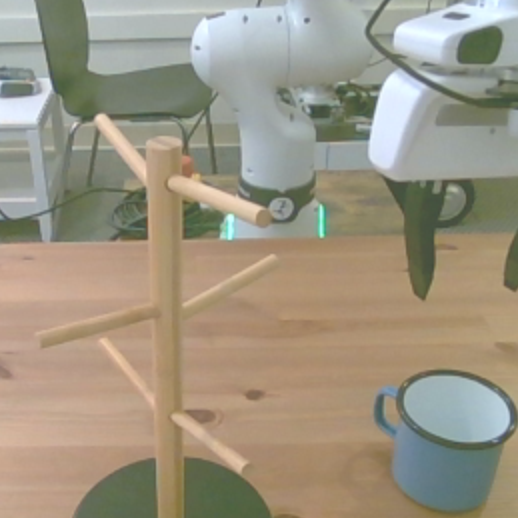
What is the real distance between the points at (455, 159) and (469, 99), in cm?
4.2
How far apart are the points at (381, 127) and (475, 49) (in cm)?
7.7
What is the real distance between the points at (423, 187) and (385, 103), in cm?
6.8
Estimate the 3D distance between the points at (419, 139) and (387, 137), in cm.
2.1
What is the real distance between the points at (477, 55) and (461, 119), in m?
0.048
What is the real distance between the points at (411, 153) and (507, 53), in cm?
8.5
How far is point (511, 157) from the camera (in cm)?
56.8
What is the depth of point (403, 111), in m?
0.529
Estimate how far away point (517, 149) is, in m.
0.567
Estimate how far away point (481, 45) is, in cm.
50.9
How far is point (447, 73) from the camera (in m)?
0.517
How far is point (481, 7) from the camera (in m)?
0.526
